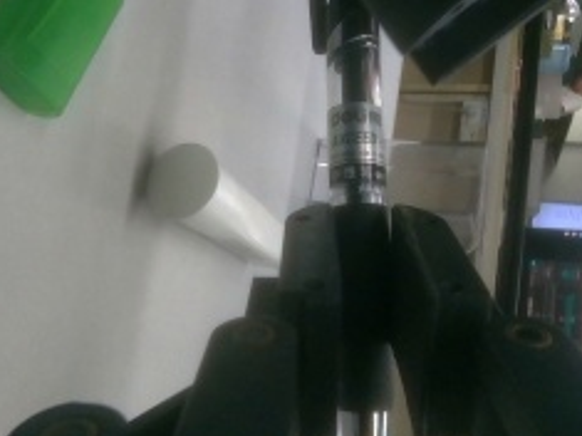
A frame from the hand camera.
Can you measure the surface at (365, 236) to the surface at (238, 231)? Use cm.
Approximately 12.3 cm.

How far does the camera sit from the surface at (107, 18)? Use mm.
Around 142 mm.

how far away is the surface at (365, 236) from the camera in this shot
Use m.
Its depth is about 0.087 m.

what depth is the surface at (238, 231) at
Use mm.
Approximately 206 mm.

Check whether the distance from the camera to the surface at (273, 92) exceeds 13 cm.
yes

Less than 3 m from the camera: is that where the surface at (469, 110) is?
yes

